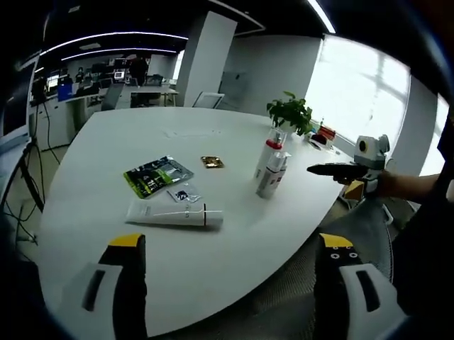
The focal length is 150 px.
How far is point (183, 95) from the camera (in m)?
2.615
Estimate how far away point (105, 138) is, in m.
0.434
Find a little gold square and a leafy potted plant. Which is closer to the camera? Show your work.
Little gold square: pixel (212, 162), depth ≈ 47.8 cm
Leafy potted plant: pixel (290, 112), depth ≈ 96.5 cm
Compare the depths: 47.8 < 96.5
Closer: little gold square
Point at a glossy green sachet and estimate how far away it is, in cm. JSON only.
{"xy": [157, 174], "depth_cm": 35.2}
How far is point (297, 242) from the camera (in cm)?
28.0
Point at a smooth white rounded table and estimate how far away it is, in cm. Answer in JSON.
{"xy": [233, 141], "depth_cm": 69.3}
